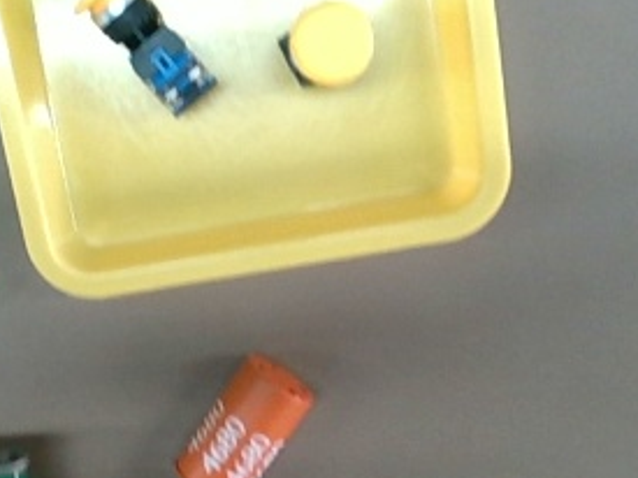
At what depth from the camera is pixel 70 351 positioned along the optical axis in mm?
515

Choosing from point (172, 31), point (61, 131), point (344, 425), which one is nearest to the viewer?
point (172, 31)

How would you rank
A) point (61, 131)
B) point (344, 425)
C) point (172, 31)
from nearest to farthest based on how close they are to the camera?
point (172, 31) → point (61, 131) → point (344, 425)

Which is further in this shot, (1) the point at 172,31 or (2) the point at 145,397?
(2) the point at 145,397

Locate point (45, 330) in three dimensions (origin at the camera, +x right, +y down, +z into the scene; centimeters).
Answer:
(-16.1, 5.4, 51.2)

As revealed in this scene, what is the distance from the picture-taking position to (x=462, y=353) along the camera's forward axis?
1.751ft

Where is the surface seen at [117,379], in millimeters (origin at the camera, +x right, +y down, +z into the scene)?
(-120, 83, 520)

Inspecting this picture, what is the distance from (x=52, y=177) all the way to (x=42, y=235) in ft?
0.111

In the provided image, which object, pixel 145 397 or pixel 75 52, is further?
pixel 145 397

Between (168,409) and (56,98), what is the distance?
0.192 meters

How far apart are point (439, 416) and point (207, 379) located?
0.456 feet

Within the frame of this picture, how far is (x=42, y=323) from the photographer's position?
511 mm

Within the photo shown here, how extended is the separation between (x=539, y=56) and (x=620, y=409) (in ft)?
0.690

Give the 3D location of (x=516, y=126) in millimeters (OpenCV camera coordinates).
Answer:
(106, -61, 513)

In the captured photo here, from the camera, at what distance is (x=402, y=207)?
0.509 meters

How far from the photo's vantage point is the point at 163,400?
0.525 meters

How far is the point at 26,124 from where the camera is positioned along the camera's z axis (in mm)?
473

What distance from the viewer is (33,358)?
0.514 meters

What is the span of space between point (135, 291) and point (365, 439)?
0.163m

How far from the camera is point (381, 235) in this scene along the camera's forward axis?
49.5 cm

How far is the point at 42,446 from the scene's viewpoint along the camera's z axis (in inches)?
20.60

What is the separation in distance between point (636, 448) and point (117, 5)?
1.281ft

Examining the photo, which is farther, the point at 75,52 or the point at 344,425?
the point at 344,425
